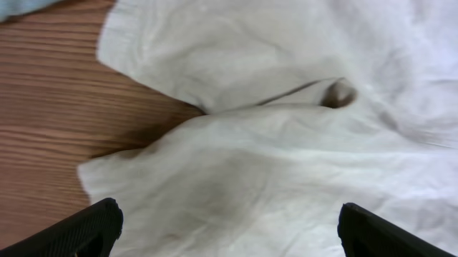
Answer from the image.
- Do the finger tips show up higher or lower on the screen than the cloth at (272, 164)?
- Lower.
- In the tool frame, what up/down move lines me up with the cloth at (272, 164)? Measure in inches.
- 2.4 in down.
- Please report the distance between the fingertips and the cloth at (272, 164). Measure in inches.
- 5.5 in.
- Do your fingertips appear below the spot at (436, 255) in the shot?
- No.
